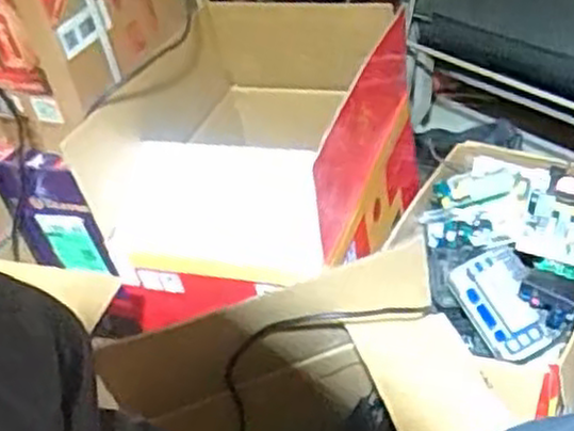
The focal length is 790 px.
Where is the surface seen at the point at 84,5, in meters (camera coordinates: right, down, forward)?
(-0.228, -0.239, 0.960)

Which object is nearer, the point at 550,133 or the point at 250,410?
the point at 250,410

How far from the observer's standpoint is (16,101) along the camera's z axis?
102.8 cm

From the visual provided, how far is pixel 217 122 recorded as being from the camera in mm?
1249

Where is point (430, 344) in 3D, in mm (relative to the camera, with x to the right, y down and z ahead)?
(134, 120, 728)

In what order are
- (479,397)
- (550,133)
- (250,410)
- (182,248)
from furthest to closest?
1. (550,133)
2. (182,248)
3. (250,410)
4. (479,397)

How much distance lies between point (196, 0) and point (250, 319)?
574 millimetres

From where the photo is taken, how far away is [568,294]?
0.877 metres

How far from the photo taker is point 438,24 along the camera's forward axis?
4.150 ft

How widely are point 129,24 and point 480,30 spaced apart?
531mm

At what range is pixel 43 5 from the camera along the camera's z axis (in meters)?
0.916

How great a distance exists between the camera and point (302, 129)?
4.050ft

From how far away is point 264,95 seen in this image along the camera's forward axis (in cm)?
121.0

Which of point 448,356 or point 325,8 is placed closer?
point 448,356

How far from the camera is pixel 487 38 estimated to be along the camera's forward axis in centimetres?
120.5

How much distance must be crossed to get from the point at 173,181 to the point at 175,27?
0.744ft

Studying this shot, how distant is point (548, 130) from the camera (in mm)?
1410

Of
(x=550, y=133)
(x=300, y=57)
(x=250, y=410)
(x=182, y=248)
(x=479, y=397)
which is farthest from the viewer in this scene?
(x=550, y=133)

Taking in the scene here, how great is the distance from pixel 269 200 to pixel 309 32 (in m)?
0.309

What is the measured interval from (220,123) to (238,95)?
0.056 meters

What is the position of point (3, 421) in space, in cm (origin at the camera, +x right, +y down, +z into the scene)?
(-9.7, 7.2, 28.9)

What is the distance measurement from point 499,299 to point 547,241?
0.102 m

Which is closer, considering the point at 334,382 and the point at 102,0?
the point at 334,382
